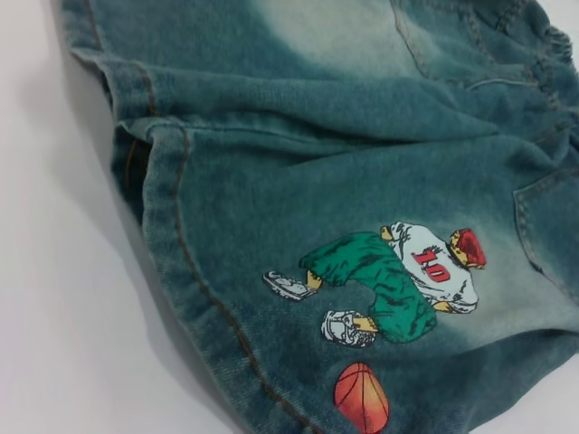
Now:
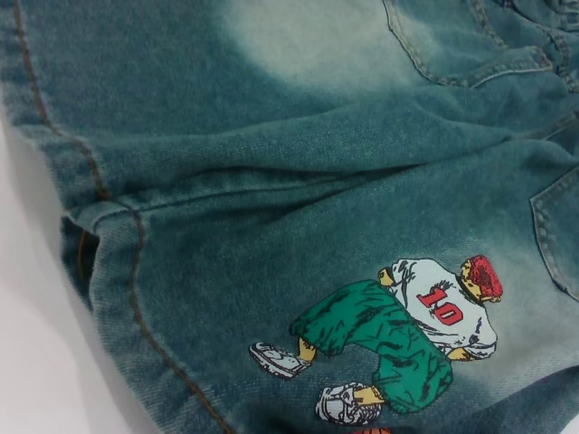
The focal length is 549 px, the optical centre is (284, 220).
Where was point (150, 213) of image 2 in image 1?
[194, 130]
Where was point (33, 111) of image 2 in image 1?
[89, 39]
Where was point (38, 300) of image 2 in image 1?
[87, 196]
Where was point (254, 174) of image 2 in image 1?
[280, 121]
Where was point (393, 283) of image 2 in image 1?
[392, 239]
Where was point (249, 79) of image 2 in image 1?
[273, 49]
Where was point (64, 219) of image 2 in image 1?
[118, 128]
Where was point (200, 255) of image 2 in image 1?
[229, 181]
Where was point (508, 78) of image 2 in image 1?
[499, 85]
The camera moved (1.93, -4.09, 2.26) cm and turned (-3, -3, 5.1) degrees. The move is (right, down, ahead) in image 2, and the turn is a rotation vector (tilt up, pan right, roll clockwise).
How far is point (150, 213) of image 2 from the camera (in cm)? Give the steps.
In image 1: (194, 130)
Lens distortion: small
With the camera's turn undone = (194, 130) rotated by (3, 3, -5.1) degrees = (214, 108)
Disparity in y = 108 - 213 = -105 px
Pixels from centre = 108 - 220 = -112 px
Depth = (focal length · move down - pixels from centre · move ahead) / disparity = (549 · (-4.09) - (-112) · 2.26) / (-105) = (-2245.41 - (-253.12)) / (-105) = -1992.29 / (-105) = 19.0 cm
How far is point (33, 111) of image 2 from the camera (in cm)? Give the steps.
In image 1: (89, 39)
Lens distortion: small
With the camera's turn undone = (89, 39) rotated by (3, 3, -5.1) degrees = (101, 27)
Disparity in y = 27 - 111 = -84 px
Pixels from centre = 27 - 220 = -193 px
Depth = (focal length · move down - pixels from centre · move ahead) / disparity = (549 · (-4.09) - (-193) · 2.26) / (-84) = (-2245.41 - (-436.18)) / (-84) = -1809.23 / (-84) = 21.5 cm
